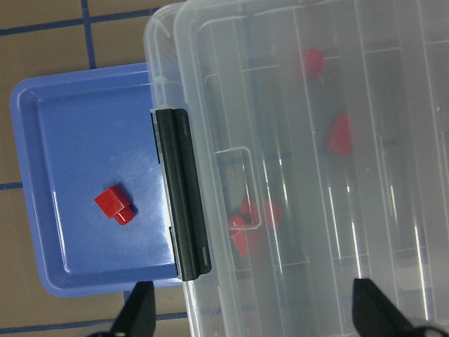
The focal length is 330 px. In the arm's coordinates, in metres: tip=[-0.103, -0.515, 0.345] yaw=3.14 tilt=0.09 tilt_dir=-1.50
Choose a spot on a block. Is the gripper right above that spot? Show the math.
Block: pixel (114, 203)
Spot straight below the gripper: (238, 201)
Error right in the picture ≈ -0.182 m
Error up in the picture ≈ 0.004 m
Picture right, in the arm's axes = (cos(yaw), sin(yaw)) = (cos(3.14), sin(3.14)) = (-1.000, 0.002)
Picture up, in the arm's axes = (-sin(yaw), cos(yaw)) = (-0.002, -1.000)
Move = error right * picture right + error up * picture up = -0.182 * (-1.000, 0.002) + 0.004 * (-0.002, -1.000) = (0.182, -0.004) m
Target = tip + move = (-0.103, -0.515) + (0.182, -0.004) = (0.079, -0.519) m
Distance to move = sqrt(0.182^2 + (-0.004)^2) = 0.182 m
Lined up (within 0.02 m)? 0.182 >= 0.02, so no
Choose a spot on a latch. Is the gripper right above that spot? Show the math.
Latch: pixel (181, 197)
Spot straight below the gripper: (238, 201)
Error right in the picture ≈ -0.059 m
Error up in the picture ≈ 0.027 m
Picture right, in the arm's axes = (cos(yaw), sin(yaw)) = (cos(3.14), sin(3.14)) = (-1.000, 0.002)
Picture up, in the arm's axes = (-sin(yaw), cos(yaw)) = (-0.002, -1.000)
Move = error right * picture right + error up * picture up = -0.059 * (-1.000, 0.002) + 0.027 * (-0.002, -1.000) = (0.059, -0.027) m
Target = tip + move = (-0.103, -0.515) + (0.059, -0.027) = (-0.044, -0.542) m
Distance to move = sqrt(0.059^2 + (-0.027)^2) = 0.065 m
Lined up (within 0.02 m)? 0.065 >= 0.02, so no
